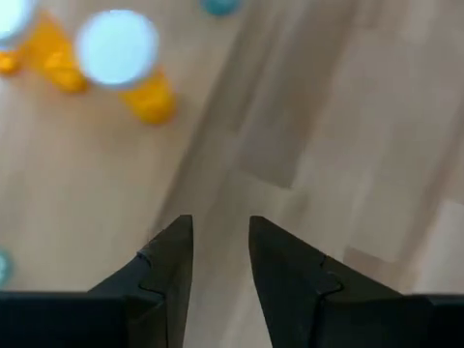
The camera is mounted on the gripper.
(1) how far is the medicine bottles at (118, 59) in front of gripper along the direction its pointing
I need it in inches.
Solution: 0.6 in
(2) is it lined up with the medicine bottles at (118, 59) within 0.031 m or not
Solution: No
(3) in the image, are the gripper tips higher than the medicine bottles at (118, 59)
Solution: No
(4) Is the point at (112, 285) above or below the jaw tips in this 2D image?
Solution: Below
